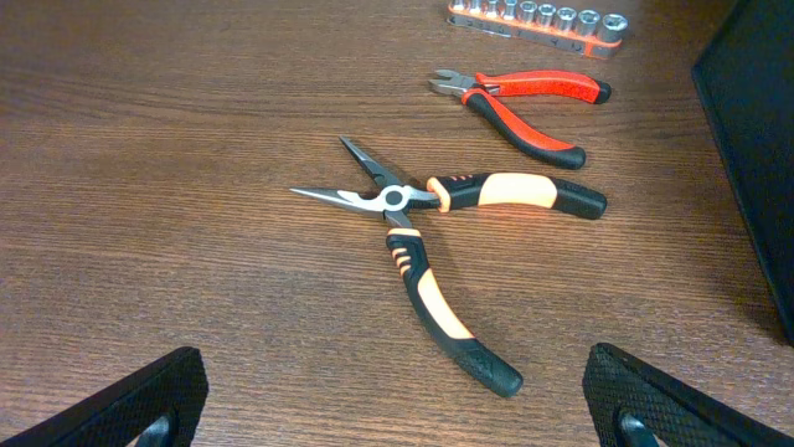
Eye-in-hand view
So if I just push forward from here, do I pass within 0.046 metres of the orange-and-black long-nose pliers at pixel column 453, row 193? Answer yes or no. yes
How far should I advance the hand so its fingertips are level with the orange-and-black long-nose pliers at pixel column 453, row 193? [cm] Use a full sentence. The along-axis distance from the fingertips to the orange-and-black long-nose pliers at pixel column 453, row 193 works out to 12.5 centimetres.
